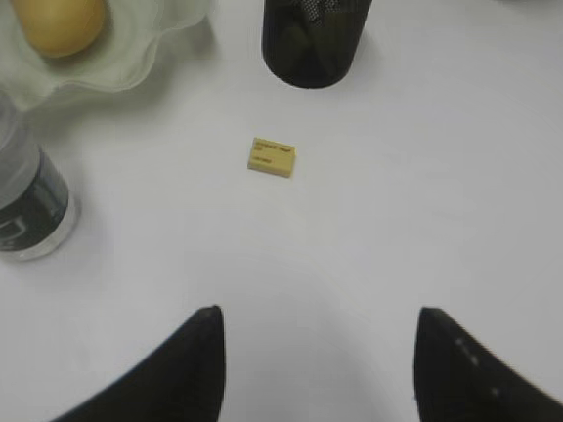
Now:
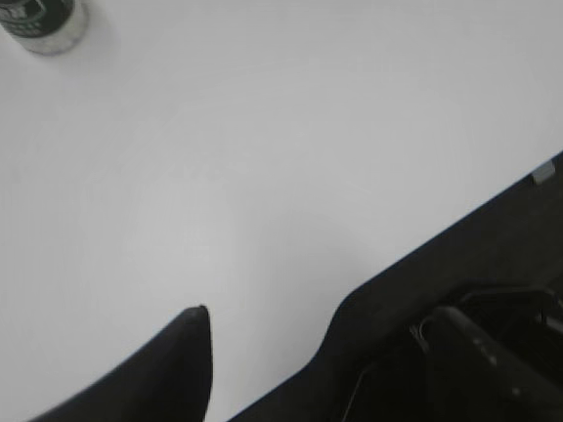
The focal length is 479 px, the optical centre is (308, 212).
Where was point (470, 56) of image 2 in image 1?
[531, 315]
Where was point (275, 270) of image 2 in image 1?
out of view
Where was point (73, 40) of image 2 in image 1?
[55, 245]
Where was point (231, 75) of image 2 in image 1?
[248, 311]
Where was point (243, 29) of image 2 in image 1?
[269, 251]
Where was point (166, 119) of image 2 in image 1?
hidden
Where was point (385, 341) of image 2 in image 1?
out of view
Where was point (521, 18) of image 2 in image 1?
out of view
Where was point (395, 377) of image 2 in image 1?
out of view
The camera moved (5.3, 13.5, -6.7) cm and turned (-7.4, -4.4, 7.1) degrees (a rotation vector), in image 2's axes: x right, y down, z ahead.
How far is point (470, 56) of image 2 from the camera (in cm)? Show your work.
In image 1: (531, 315)
Lens distortion: small
Corrected for the turn = (531, 315) rotated by (7.4, 4.4, -7.1) degrees = (581, 224)
Shift in y = 224 - 56 = 168 px
Pixels from centre = 224 - 212 = 12 px
Depth = (focal length * move down - pixels from centre * move ahead) / shift = (479 * 13.5 - 12 * (-6.7)) / 168 = (6466.5 - (-80.4)) / 168 = 6546.9 / 168 = 39.0 cm
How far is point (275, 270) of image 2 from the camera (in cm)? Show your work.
In image 1: out of view, so can't triangulate
Depth by eye ~ 34.6 cm
